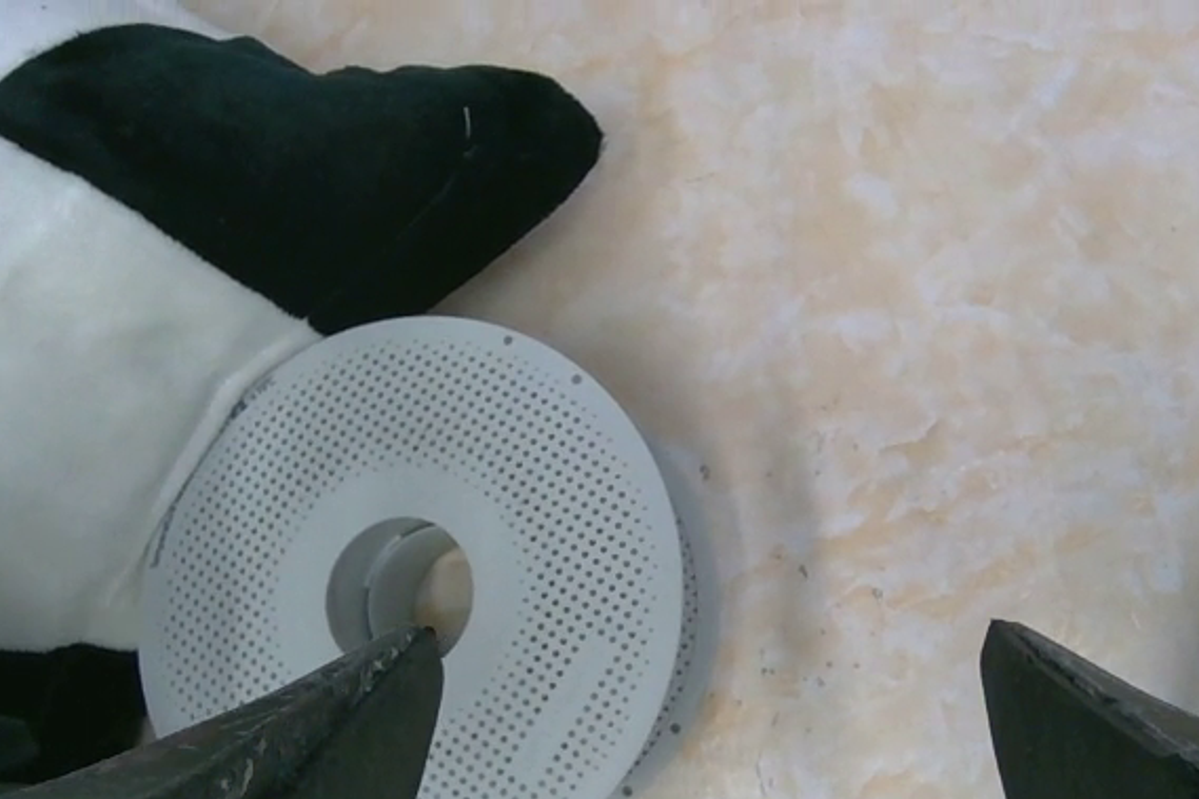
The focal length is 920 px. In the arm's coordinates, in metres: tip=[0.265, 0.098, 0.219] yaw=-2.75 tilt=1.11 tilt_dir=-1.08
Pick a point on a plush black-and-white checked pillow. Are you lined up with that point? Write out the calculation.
Plush black-and-white checked pillow: pixel (140, 205)
Going straight down, the gripper lands at: (816, 687)
Offset right in the picture: about -0.189 m
Offset up in the picture: about 0.137 m
Picture right, in the arm's axes = (cos(yaw), sin(yaw)) = (cos(-2.75), sin(-2.75)) = (-0.924, -0.382)
Picture up, in the arm's axes = (-sin(yaw), cos(yaw)) = (0.382, -0.924)
Move = offset right * picture right + offset up * picture up = -0.189 * (-0.924, -0.382) + 0.137 * (0.382, -0.924) = (0.227, -0.054) m
New position = tip + move = (0.265, 0.098) + (0.227, -0.054) = (0.492, 0.044) m
Distance to move = sqrt(0.227^2 + (-0.054)^2) = 0.233 m
Lined up (within 0.02 m)? 0.233 >= 0.02, so no
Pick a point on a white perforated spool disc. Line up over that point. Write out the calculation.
White perforated spool disc: pixel (433, 420)
Going straight down, the gripper lands at: (816, 687)
Offset right in the picture: about -0.126 m
Offset up in the picture: about 0.089 m
Picture right, in the arm's axes = (cos(yaw), sin(yaw)) = (cos(-2.75), sin(-2.75)) = (-0.924, -0.382)
Picture up, in the arm's axes = (-sin(yaw), cos(yaw)) = (0.382, -0.924)
Move = offset right * picture right + offset up * picture up = -0.126 * (-0.924, -0.382) + 0.089 * (0.382, -0.924) = (0.150, -0.034) m
New position = tip + move = (0.265, 0.098) + (0.150, -0.034) = (0.415, 0.064) m
Distance to move = sqrt(0.150^2 + (-0.034)^2) = 0.154 m
Already lined up (within 0.02 m)? 0.154 >= 0.02, so no
